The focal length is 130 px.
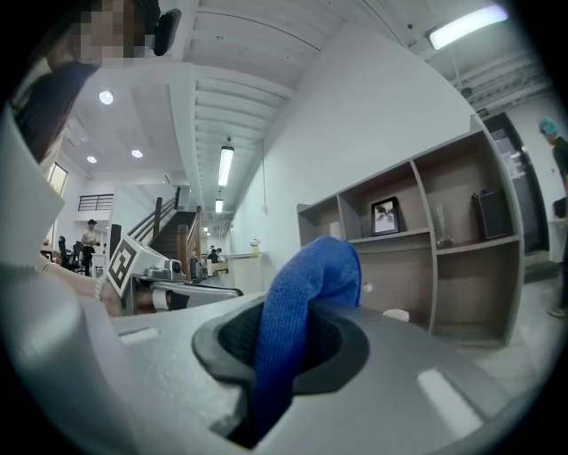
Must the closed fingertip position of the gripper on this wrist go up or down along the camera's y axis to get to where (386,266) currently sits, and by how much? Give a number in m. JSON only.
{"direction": "down", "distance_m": 0.116}

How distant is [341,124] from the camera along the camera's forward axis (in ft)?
2.236

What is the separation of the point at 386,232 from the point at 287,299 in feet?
1.747

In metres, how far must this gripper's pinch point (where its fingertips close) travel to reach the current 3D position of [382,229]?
0.527

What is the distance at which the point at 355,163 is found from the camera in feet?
2.060

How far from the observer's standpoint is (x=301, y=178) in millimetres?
1089

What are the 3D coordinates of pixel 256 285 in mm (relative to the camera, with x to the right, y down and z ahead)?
(-309, 638, 1351)

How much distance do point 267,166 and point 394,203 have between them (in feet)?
5.636

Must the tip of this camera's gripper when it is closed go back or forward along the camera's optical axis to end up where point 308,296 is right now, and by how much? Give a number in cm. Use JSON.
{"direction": "back", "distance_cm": 3.0}

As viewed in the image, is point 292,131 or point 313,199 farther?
point 292,131

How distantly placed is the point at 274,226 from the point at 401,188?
1.300 metres

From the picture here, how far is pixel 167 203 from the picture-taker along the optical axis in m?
3.915

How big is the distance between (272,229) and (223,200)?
10.955ft

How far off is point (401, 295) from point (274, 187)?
4.982 ft

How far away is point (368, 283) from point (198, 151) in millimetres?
3033

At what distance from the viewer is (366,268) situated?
560 mm

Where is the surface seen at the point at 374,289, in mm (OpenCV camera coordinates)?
(407, 287, 510)

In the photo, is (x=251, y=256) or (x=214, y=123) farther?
(x=214, y=123)

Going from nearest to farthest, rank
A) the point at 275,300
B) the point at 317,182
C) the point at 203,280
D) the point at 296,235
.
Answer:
1. the point at 275,300
2. the point at 317,182
3. the point at 296,235
4. the point at 203,280

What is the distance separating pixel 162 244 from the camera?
2.926 metres

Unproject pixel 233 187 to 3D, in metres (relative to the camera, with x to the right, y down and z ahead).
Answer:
(-1.477, -1.094, 3.591)

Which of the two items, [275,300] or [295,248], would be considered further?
[295,248]

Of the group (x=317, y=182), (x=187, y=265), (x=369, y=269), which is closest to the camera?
(x=369, y=269)

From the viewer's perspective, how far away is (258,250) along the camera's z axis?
5.455ft

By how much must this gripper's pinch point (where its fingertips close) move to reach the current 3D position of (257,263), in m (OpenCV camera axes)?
(-0.291, 0.345, 1.278)

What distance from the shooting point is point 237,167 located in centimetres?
274.4

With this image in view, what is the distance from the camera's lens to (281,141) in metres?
1.433
